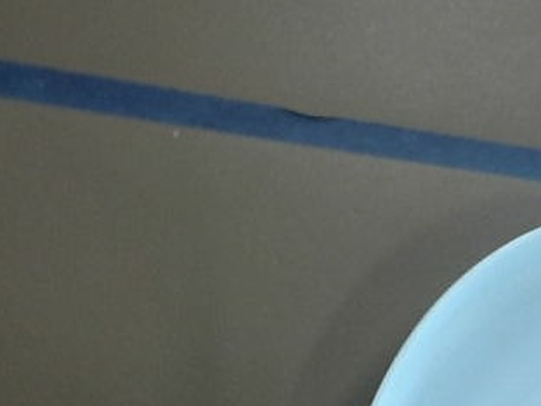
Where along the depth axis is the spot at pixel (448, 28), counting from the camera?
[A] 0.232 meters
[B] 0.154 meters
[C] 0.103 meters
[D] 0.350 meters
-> [A]
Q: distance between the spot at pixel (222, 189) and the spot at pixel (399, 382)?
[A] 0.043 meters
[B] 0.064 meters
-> [B]
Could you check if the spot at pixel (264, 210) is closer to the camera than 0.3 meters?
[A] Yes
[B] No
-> [A]
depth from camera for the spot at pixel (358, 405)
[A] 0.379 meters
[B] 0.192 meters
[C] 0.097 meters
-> [B]
